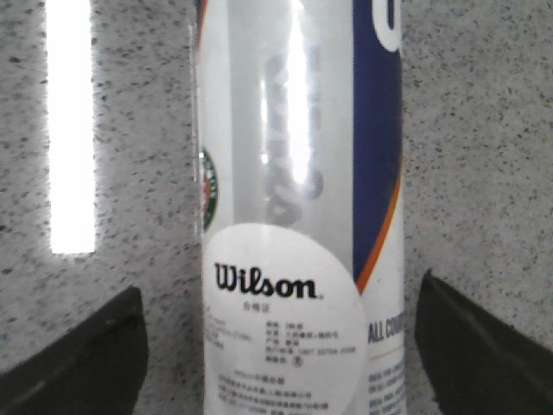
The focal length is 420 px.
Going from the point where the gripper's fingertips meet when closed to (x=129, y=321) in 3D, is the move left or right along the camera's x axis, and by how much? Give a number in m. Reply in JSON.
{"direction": "left", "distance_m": 0.034}

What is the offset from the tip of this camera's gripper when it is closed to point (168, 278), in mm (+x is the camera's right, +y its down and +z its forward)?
(-49, 4, 70)

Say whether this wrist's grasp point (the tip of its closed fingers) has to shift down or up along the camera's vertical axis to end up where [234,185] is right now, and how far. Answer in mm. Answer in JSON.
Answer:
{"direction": "up", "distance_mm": 35}

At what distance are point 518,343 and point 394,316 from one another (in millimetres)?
26

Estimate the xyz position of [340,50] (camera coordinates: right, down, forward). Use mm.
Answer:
(14, -30, 88)

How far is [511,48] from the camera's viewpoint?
227 millimetres

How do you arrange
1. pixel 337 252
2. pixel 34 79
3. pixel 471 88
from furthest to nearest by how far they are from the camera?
pixel 471 88, pixel 34 79, pixel 337 252

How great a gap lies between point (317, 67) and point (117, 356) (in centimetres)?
7.0

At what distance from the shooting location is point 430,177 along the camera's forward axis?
0.710 ft

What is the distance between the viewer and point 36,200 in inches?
6.82

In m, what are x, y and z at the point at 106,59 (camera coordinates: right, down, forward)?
(-0.070, -0.058, 0.179)

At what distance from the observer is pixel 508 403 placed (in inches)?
2.41

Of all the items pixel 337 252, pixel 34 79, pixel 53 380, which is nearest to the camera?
pixel 53 380

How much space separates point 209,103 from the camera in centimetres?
9.8

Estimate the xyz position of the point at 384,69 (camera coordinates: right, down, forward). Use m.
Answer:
(0.024, -0.028, 0.093)

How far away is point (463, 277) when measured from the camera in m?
0.222

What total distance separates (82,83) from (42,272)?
7.9 cm

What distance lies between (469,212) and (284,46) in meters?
0.172

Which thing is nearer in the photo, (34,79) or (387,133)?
(387,133)

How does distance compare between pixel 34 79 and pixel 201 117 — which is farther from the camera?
pixel 34 79

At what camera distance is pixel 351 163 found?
3.56 inches

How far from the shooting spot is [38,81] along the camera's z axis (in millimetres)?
173

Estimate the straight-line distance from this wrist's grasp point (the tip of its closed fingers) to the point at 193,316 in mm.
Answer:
85

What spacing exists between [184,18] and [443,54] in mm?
129

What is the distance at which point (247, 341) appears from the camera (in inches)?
3.69

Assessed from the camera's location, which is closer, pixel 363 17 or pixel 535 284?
pixel 363 17

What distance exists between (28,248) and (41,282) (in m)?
0.015
